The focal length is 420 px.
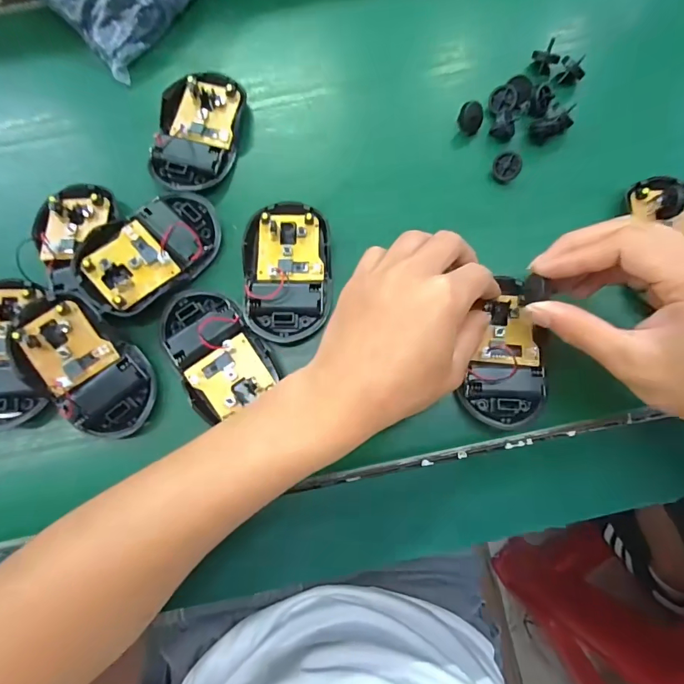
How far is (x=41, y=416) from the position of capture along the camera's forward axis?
274mm

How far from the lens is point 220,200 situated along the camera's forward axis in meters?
0.299

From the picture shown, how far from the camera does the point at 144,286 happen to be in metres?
0.276

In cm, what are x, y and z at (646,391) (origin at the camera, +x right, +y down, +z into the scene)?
(15.7, 2.5, 21.8)

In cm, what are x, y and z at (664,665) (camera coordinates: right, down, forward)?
(50.9, 51.0, 66.6)

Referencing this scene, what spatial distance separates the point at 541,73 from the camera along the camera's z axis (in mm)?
326

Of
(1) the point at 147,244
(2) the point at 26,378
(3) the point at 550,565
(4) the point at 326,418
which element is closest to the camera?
(4) the point at 326,418

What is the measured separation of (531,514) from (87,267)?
316mm

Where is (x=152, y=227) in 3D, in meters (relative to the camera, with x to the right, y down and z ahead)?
(-0.126, -0.076, 0.281)

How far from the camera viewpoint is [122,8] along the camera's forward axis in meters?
0.304

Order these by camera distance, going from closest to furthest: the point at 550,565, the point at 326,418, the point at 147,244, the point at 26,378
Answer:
the point at 326,418
the point at 26,378
the point at 147,244
the point at 550,565

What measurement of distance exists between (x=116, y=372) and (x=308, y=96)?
244 millimetres

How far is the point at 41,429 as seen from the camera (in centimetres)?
27.4

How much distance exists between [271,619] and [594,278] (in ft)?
1.212

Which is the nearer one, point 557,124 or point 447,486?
point 447,486

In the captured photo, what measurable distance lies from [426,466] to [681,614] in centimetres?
68.6

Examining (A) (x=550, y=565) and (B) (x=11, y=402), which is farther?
(A) (x=550, y=565)

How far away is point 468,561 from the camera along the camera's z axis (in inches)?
17.33

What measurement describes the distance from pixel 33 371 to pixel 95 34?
25.1 cm

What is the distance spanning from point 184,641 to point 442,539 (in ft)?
0.917

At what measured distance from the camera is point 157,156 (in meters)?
0.296

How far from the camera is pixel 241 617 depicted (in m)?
0.386

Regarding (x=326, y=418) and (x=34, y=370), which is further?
(x=34, y=370)
